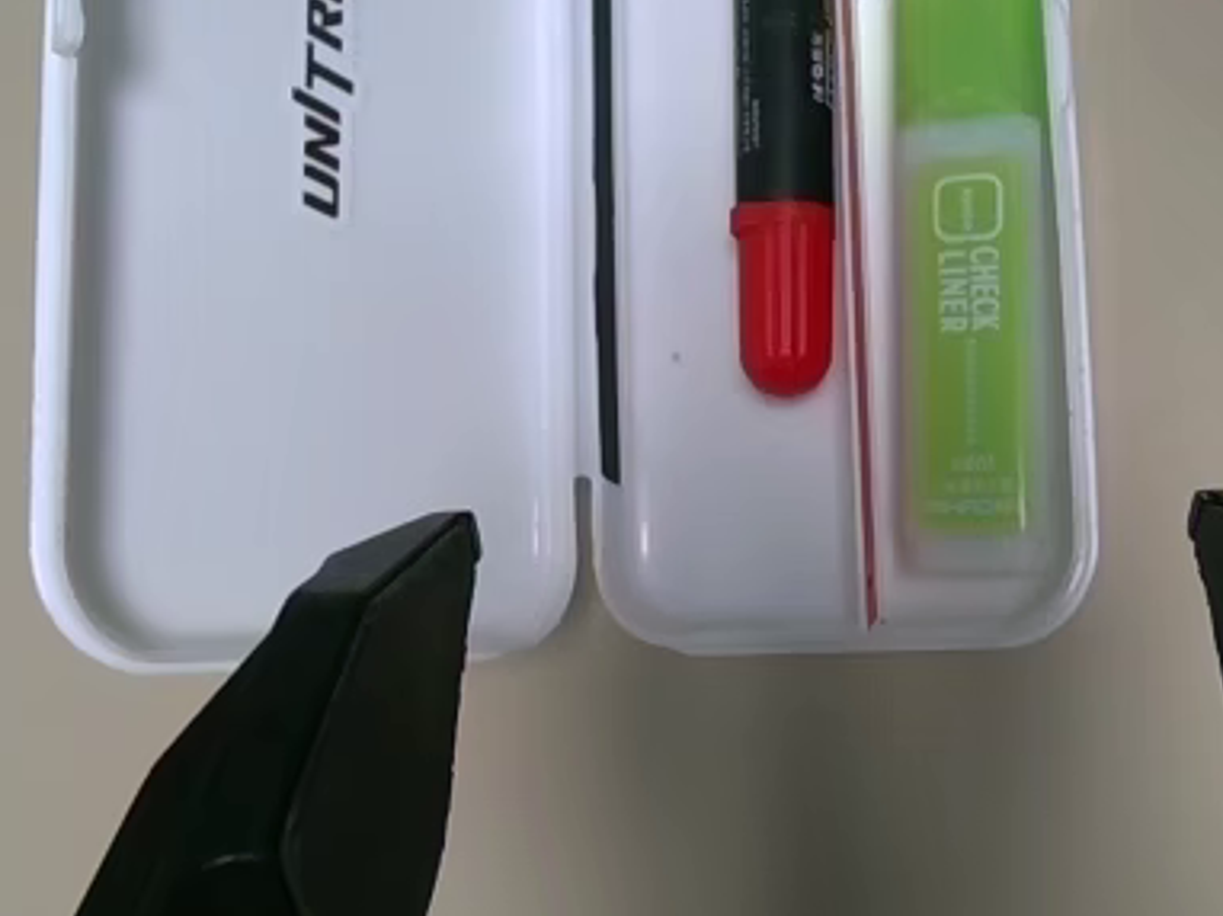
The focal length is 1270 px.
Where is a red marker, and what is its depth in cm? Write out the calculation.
Location: (785, 49)
Edges: (734, 64), (830, 64)
Apparent size = 830 - 734 = 96 px
True size ~ 1.7 cm
Distance from the camera = focal length * true size / apparent size = 1270 * 1.7 / 96 = 22.5 cm
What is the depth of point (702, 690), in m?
0.227
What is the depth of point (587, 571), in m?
0.231
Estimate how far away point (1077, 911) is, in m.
0.207
